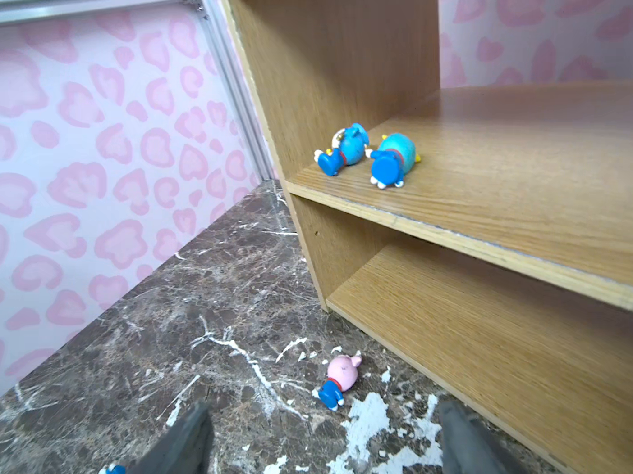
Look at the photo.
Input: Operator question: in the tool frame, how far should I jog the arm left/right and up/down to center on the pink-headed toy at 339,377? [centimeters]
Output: Right by 1.3 centimeters, down by 14.1 centimeters.
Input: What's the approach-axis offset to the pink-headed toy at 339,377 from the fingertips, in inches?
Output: 5.6 inches.
